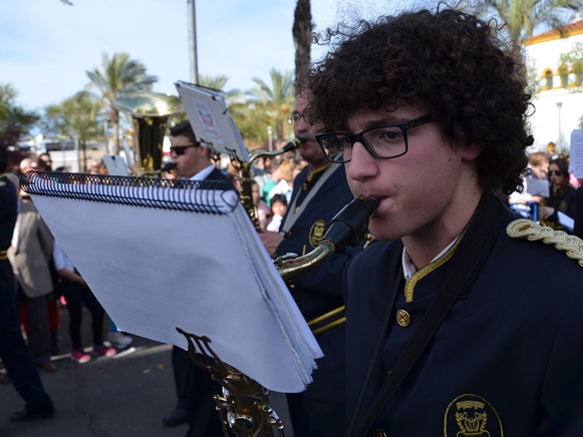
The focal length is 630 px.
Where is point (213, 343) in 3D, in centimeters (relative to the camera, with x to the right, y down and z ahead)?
(-15, 25, 125)

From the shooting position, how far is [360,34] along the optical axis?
1.69 m

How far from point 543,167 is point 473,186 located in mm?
10823

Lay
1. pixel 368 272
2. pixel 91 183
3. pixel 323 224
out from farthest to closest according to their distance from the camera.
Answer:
pixel 323 224 > pixel 368 272 > pixel 91 183

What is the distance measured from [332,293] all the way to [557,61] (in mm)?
49507

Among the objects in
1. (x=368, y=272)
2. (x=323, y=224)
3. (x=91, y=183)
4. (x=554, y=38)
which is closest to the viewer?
(x=91, y=183)

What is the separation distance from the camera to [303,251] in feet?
11.0

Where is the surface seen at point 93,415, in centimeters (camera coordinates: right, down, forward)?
(-179, 179, 570)

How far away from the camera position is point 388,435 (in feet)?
5.19

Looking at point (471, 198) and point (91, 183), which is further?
point (471, 198)

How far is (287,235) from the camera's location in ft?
11.8

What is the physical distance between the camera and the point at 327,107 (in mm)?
1684

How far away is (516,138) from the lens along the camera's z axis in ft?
5.51

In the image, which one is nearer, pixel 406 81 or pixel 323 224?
pixel 406 81

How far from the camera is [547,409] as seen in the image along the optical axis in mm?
1360

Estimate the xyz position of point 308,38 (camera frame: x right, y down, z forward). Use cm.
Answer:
(6, -60, 211)

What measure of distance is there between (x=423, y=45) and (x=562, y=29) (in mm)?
21562

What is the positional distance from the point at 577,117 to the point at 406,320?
51818 millimetres

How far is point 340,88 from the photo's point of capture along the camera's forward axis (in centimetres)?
163

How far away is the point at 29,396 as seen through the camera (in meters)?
5.51

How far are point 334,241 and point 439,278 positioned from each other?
302 millimetres

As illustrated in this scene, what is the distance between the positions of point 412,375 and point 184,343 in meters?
0.60

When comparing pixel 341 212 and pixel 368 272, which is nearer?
pixel 341 212
